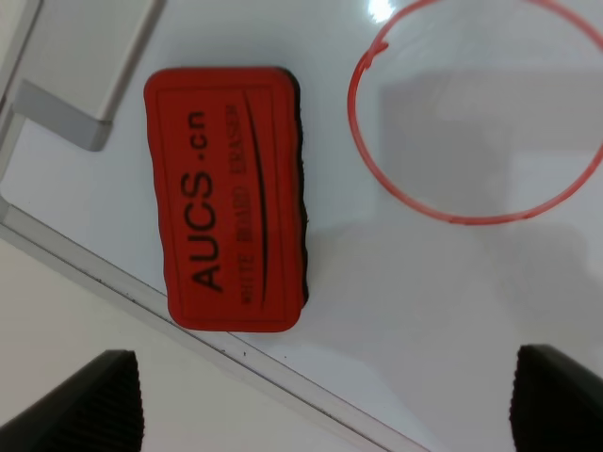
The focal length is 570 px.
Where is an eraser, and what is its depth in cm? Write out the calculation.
Position in the image: (224, 126)
Edges: (220, 69), (235, 330)
Span in the image = sqrt((235 - 220)**2 + (330 - 69)**2) = 261 px
Physical span ~ 10.4 cm
Depth = focal length * physical span / span in the image = 570 * 10.4 / 261 = 22.7 cm
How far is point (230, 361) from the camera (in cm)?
26.9
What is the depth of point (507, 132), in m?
0.22
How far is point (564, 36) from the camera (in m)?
0.21
